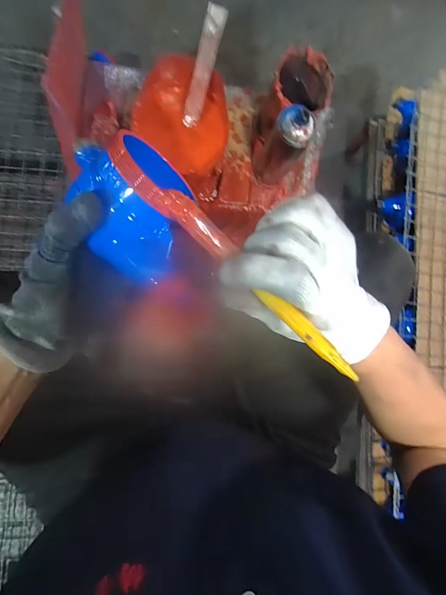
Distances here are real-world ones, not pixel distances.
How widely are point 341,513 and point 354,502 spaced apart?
21mm

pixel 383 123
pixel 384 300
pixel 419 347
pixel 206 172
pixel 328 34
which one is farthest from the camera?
pixel 328 34

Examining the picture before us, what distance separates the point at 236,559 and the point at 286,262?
0.197 m

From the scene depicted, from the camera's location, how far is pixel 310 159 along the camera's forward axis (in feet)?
2.156

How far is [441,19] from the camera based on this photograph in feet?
3.051

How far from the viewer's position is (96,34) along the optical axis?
0.818 m

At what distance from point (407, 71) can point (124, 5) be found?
2.712ft

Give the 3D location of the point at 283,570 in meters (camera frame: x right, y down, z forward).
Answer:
(0.039, 0.176, 0.203)

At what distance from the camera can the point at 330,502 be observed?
0.272m

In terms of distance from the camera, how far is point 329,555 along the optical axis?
0.719ft

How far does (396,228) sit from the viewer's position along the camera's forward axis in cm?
71.9

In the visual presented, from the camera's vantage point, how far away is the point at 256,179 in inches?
24.37

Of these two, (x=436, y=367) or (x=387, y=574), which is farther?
(x=436, y=367)

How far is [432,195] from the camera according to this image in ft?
2.234

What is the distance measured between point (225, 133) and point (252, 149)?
0.113 m

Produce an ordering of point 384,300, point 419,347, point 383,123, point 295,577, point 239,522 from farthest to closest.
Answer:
point 383,123 → point 419,347 → point 384,300 → point 239,522 → point 295,577

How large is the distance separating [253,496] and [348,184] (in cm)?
87.2

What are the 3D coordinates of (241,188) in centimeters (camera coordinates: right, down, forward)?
(3.6, -21.5, 61.8)

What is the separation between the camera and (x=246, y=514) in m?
0.238

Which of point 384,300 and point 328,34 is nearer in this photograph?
point 384,300

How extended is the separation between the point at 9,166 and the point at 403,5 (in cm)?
124.3

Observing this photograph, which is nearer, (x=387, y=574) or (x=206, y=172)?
(x=387, y=574)

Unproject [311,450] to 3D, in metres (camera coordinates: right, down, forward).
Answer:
(0.128, 0.220, 0.454)
